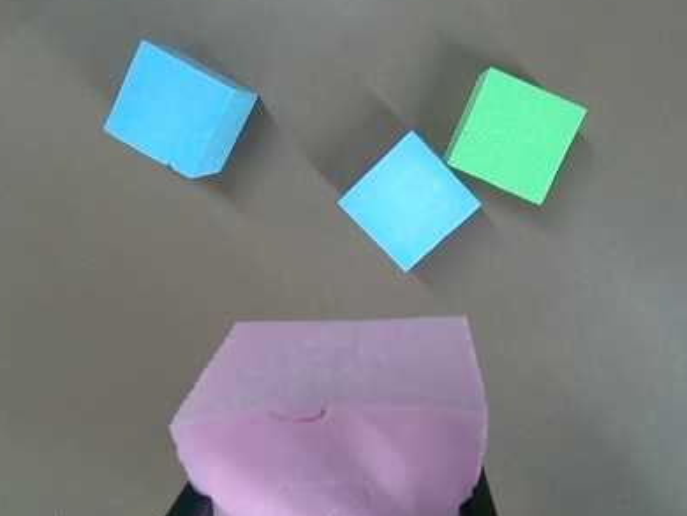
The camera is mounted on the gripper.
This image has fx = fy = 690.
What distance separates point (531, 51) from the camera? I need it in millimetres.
~433 millimetres
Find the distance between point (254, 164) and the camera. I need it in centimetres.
~46.8 centimetres
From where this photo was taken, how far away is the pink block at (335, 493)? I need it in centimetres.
~13.3 centimetres
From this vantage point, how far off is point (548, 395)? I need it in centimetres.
~47.7 centimetres
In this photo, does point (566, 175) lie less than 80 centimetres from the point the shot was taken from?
yes
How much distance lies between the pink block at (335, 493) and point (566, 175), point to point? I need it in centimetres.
~36.1 centimetres
